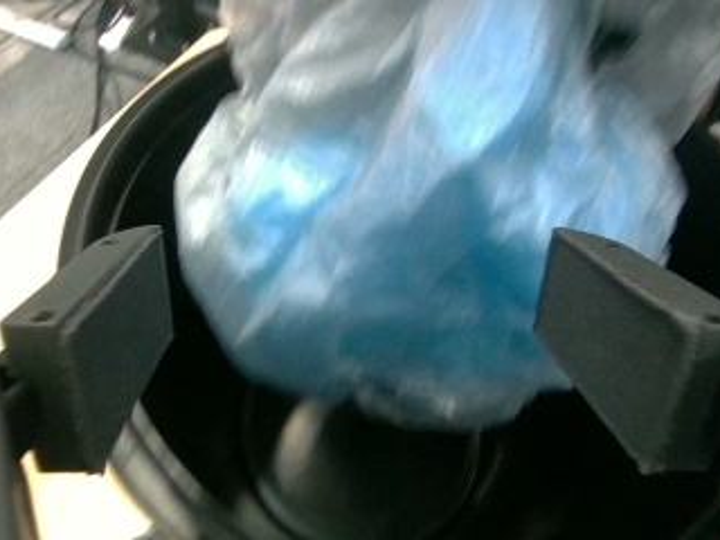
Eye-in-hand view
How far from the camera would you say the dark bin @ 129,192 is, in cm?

18.2 centimeters.

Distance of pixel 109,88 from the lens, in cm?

149.3 centimeters.

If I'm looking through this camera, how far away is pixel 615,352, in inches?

3.4 inches.

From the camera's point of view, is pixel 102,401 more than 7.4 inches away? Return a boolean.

False

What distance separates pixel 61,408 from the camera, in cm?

6.9 centimeters.

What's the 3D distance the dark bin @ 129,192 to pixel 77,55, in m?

1.776 meters.

